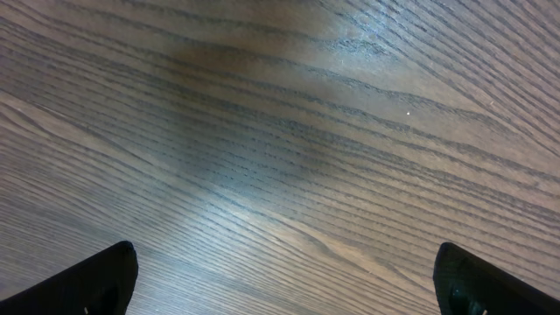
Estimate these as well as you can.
1. Measure the straight-line distance from the spot at pixel (148,171) to the spot at pixel (81,59).
(a) 7.2 centimeters
(b) 11.2 centimeters
(a)
2. Measure the straight-line distance from the spot at pixel (226,52) to the spot at pixel (128,255).
(a) 6.4 centimeters
(b) 11.0 centimeters
(b)
3. Measure the straight-line distance from the spot at pixel (302,246) to the spot at pixel (408,244).
(a) 12.8 centimeters
(b) 7.7 centimeters
(b)
4. Which is more close to camera, the spot at pixel (128,255) or the spot at pixel (226,52)?
(a) the spot at pixel (128,255)
(b) the spot at pixel (226,52)
(a)
